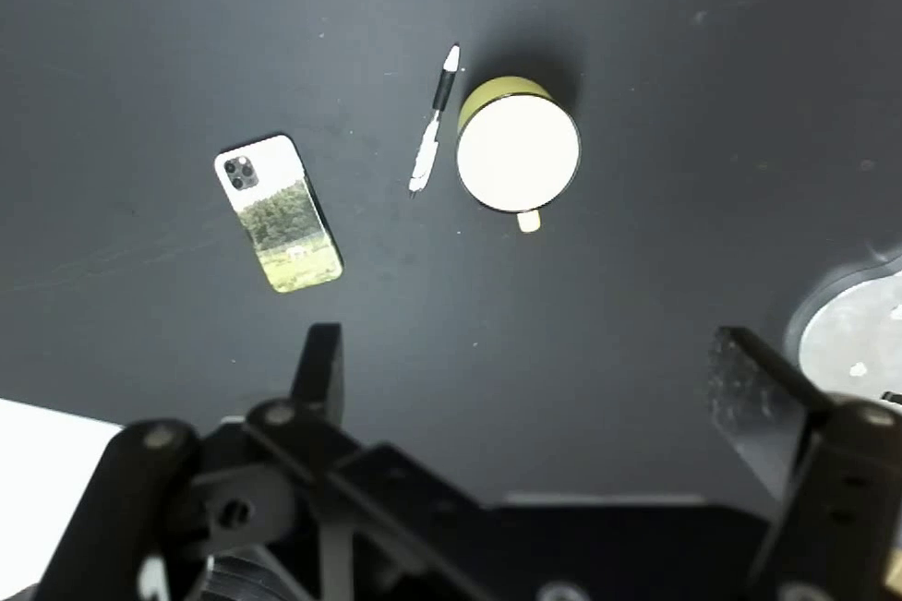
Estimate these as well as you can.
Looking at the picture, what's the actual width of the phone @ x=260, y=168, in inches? roughly 2.9 in
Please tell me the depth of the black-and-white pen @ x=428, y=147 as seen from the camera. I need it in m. Around 0.603 m.
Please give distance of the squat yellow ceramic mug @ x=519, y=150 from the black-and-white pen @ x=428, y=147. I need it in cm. Somewhere around 11.3 cm.
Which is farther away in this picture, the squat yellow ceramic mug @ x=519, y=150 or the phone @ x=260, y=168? The more distant is the phone.
